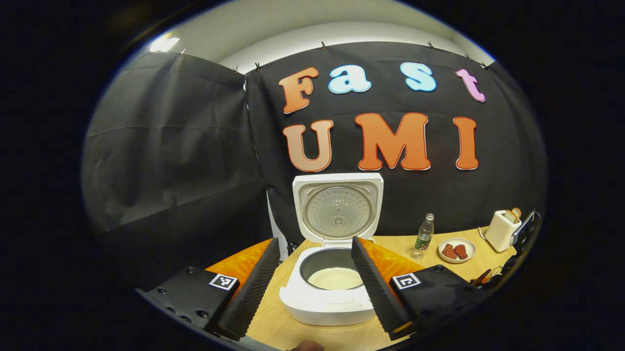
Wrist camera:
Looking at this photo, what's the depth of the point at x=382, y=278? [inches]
2.8 in from the camera.
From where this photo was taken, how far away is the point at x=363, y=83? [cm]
Around 67.5 cm.
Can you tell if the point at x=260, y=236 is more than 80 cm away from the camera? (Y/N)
Y
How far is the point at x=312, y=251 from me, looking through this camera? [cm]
Maybe 46.8 cm.
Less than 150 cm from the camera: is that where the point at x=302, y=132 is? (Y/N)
Y
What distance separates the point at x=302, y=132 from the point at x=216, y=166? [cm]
Estimated: 55.7 cm.
